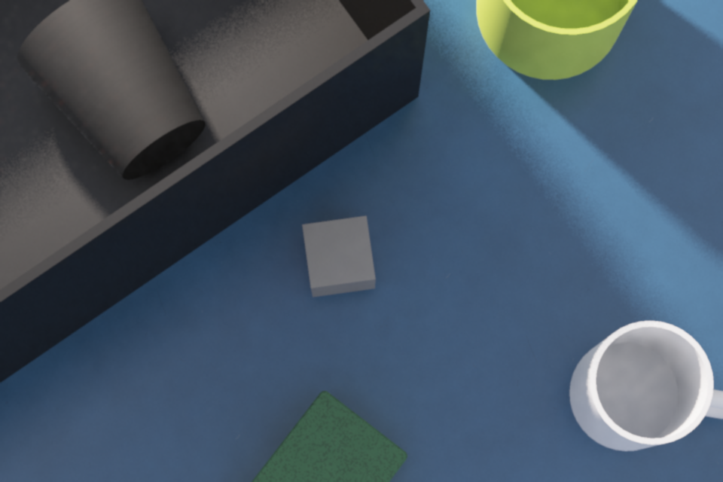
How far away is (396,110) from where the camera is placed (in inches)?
38.50

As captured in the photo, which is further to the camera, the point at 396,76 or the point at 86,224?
the point at 86,224

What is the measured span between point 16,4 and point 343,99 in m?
0.248

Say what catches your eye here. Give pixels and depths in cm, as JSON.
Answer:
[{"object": "cube", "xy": [339, 256], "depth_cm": 92.8}]

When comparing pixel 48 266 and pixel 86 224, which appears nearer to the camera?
pixel 48 266

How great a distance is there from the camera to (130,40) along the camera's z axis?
2.990ft

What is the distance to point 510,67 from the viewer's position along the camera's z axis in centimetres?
98.6

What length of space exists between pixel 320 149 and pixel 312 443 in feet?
0.564

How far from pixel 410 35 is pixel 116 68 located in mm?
178

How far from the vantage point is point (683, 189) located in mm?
974

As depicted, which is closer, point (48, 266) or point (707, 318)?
point (48, 266)

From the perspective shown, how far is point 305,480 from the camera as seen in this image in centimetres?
91.7

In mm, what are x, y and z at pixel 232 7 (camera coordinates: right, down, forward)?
(-80, -145, 990)

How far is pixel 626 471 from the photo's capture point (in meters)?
0.944

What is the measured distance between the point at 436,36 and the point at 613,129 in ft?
0.405

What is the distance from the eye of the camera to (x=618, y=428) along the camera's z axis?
2.833ft

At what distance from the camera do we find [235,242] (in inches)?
38.10

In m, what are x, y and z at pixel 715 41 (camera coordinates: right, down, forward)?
(0.220, -0.124, 0.990)
